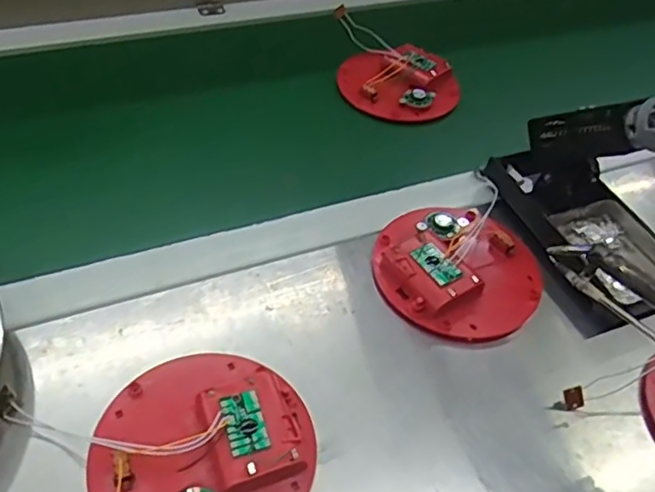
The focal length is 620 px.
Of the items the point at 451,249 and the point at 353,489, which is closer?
the point at 353,489

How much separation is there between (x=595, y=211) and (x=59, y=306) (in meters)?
0.41

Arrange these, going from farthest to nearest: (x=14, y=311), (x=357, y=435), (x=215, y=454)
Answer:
(x=14, y=311)
(x=357, y=435)
(x=215, y=454)

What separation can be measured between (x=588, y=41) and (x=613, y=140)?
1007 mm

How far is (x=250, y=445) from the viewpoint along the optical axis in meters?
0.33

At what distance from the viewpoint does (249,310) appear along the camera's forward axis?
1.378 ft

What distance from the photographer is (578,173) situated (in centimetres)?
48.7

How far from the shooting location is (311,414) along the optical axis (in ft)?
1.21

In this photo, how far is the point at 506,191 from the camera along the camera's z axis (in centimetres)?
50.6

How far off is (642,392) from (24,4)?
0.83 m

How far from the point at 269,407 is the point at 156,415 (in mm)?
66

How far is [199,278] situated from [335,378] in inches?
5.02

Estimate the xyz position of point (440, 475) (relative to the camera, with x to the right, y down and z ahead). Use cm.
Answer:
(6.4, 13.1, 35.2)

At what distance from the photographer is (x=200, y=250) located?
463 millimetres

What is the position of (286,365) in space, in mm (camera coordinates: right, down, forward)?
(-26, 75, 389)

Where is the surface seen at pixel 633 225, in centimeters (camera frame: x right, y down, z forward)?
(24.0, -1.6, 48.5)

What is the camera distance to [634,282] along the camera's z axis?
0.34 metres

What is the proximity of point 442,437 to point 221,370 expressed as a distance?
0.14m

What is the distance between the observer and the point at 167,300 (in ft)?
1.38

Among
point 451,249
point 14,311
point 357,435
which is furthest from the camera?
point 451,249

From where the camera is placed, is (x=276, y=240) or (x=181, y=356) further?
(x=276, y=240)

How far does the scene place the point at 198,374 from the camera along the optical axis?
0.38 meters

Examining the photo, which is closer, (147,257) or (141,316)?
(141,316)
